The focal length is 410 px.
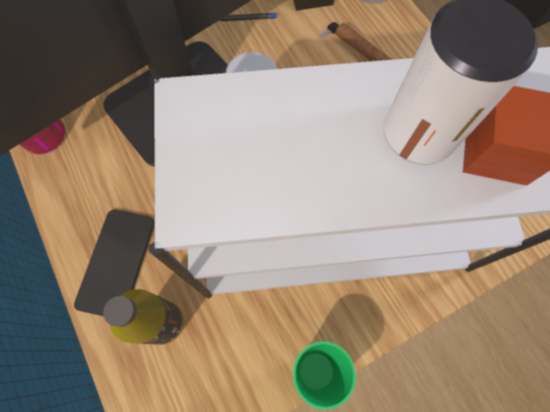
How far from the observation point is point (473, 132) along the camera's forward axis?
1.135 feet

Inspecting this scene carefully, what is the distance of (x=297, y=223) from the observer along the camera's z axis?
1.098 feet

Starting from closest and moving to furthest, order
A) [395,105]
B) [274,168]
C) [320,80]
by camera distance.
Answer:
[395,105] → [274,168] → [320,80]

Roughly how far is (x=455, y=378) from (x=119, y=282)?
1145 mm

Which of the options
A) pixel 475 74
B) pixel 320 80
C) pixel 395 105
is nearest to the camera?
pixel 475 74

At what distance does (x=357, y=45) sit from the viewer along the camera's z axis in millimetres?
728

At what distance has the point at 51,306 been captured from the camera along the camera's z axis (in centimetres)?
101.9

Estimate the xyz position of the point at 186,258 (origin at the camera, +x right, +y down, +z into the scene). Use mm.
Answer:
(-134, 80, 616)

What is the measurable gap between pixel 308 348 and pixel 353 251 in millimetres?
127

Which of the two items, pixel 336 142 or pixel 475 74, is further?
pixel 336 142

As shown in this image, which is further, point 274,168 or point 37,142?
point 37,142

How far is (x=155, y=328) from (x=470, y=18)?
0.415m

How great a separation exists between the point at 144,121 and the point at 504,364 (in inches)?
51.54

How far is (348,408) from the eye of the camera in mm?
1260

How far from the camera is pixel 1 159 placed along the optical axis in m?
1.166

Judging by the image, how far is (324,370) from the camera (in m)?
0.560

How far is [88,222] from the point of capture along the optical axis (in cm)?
63.4

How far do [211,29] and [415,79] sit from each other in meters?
0.580

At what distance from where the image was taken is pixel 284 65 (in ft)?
2.414

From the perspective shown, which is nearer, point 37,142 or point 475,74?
point 475,74

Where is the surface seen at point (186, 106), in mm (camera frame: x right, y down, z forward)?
(-81, -91, 372)

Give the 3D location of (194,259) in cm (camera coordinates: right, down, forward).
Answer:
(-9.2, 6.1, 46.4)

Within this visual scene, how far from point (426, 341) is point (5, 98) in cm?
130.4
